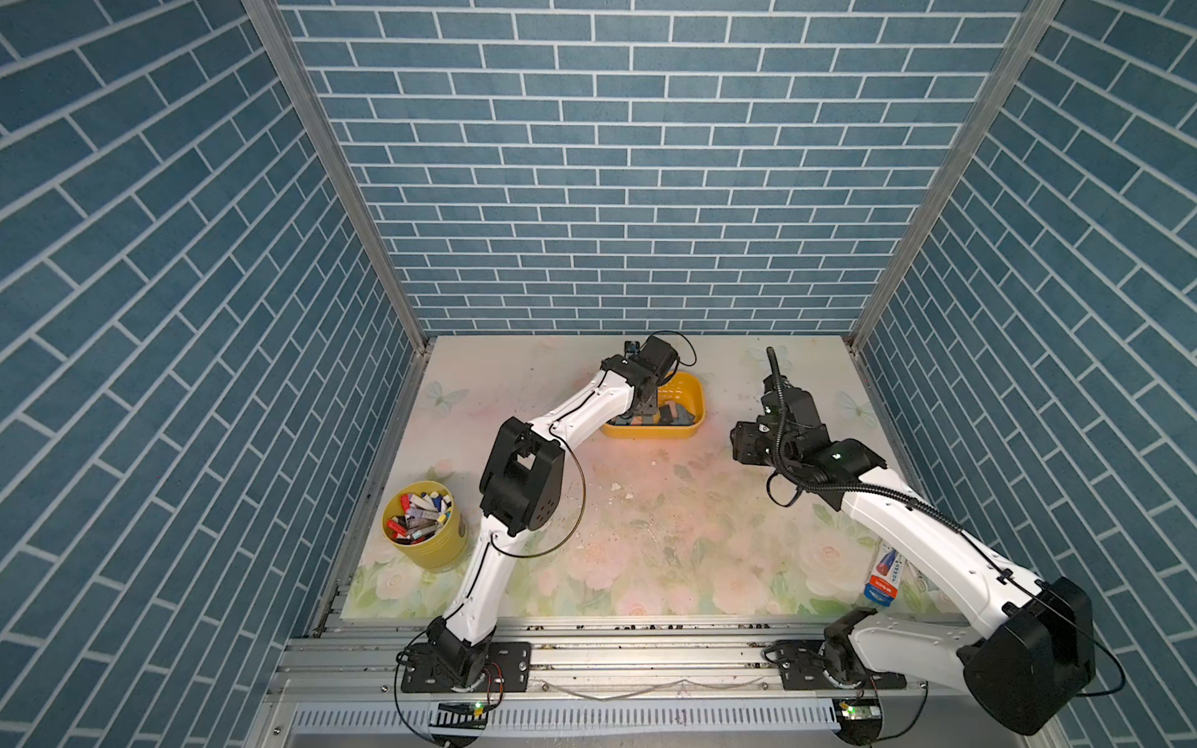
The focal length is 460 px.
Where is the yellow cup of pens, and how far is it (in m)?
(419, 518), 0.806 m
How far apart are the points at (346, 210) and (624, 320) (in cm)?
66.4
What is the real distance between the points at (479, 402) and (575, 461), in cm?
63.0
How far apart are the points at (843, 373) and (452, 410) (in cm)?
97.8
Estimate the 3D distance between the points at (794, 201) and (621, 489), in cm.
70.5
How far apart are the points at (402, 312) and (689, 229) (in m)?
0.750
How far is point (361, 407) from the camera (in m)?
0.993
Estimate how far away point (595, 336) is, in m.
1.240
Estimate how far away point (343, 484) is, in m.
0.935
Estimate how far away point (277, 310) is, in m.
0.753
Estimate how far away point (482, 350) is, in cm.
121.4
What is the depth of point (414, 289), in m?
1.142
